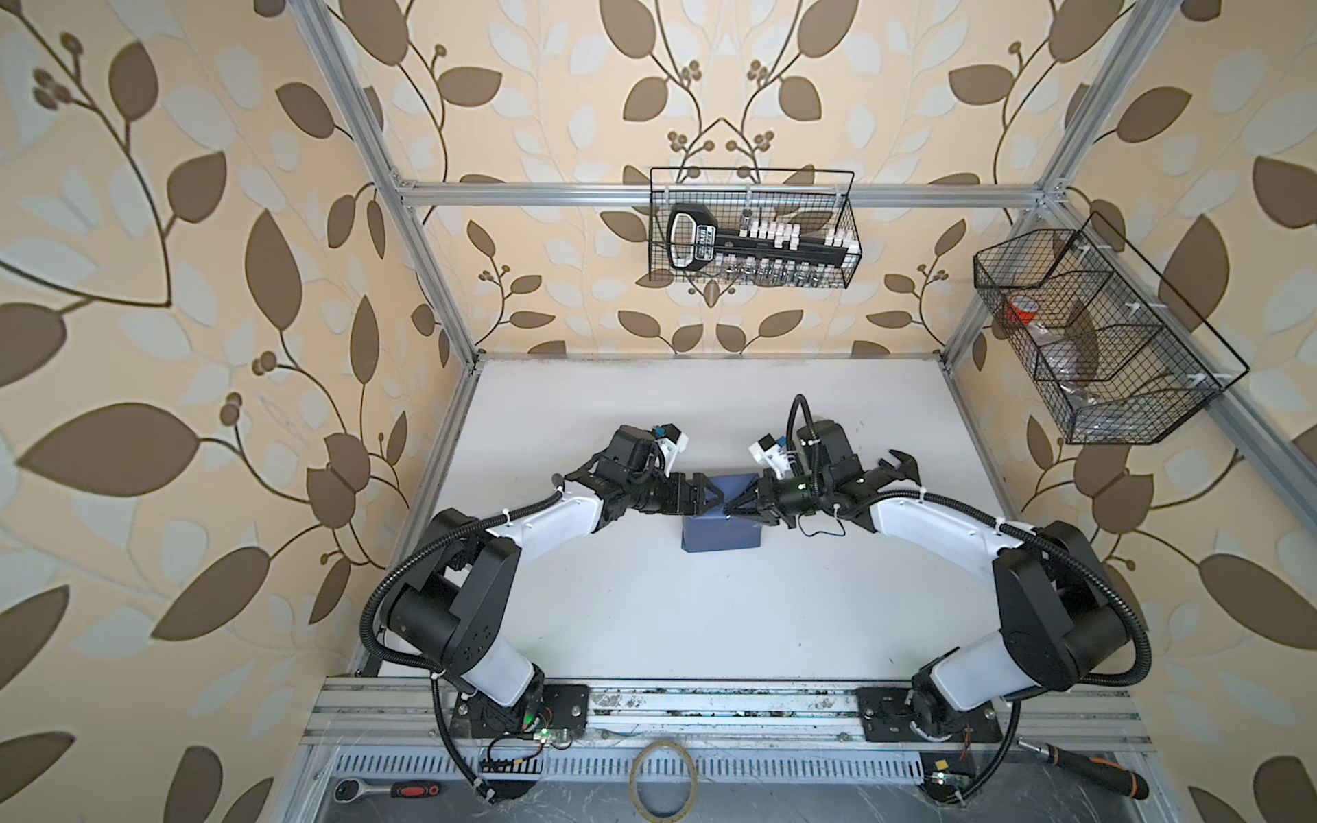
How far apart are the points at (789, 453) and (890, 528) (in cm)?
23.0
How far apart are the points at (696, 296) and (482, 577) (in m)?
0.815
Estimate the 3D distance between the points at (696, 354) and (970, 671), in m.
0.858
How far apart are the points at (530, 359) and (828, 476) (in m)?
0.810
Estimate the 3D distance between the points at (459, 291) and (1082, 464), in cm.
127.2
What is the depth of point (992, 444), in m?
1.123
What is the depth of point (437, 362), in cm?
115.5
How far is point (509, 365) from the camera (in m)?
1.228
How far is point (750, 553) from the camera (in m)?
0.916
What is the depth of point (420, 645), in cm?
45.6
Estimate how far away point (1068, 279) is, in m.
0.851
